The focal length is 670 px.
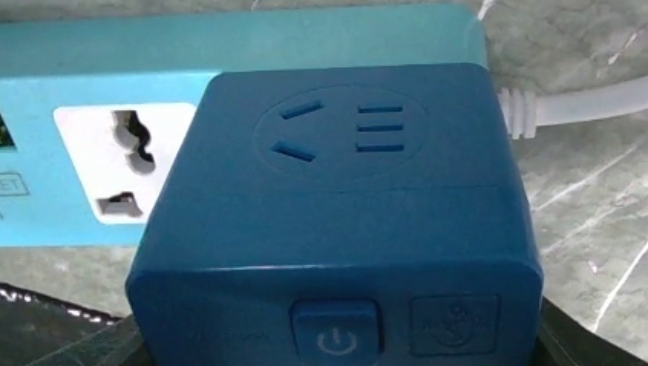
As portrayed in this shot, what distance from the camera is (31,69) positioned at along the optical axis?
6.05 inches

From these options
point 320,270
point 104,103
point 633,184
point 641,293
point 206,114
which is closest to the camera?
point 320,270

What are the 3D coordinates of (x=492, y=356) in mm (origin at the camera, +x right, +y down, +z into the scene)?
(26, 26, 99)

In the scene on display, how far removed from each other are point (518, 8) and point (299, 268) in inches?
3.89

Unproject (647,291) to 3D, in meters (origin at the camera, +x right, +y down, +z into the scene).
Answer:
(0.105, 0.035, 0.205)

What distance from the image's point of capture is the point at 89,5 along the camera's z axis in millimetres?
172

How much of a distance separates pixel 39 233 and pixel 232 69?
73 mm

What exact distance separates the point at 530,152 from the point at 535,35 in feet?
0.112

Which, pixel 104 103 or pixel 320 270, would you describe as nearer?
pixel 320 270

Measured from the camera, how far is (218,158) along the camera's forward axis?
0.114m

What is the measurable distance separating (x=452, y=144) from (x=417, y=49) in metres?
0.043

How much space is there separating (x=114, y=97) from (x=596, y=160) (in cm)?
12.6

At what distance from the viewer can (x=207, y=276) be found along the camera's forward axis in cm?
9.4

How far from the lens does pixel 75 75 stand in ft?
0.490

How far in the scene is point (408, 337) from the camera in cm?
9.7

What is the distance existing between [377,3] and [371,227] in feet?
0.270

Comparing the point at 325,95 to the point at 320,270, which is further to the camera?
the point at 325,95

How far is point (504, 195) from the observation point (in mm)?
100

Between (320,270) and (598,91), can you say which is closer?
(320,270)

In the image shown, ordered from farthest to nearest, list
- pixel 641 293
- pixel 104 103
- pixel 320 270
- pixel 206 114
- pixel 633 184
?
1. pixel 641 293
2. pixel 633 184
3. pixel 104 103
4. pixel 206 114
5. pixel 320 270

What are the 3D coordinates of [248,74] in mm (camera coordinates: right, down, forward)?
(-15, -22, 135)

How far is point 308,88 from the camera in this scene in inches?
5.08

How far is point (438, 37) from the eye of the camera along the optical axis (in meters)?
0.150
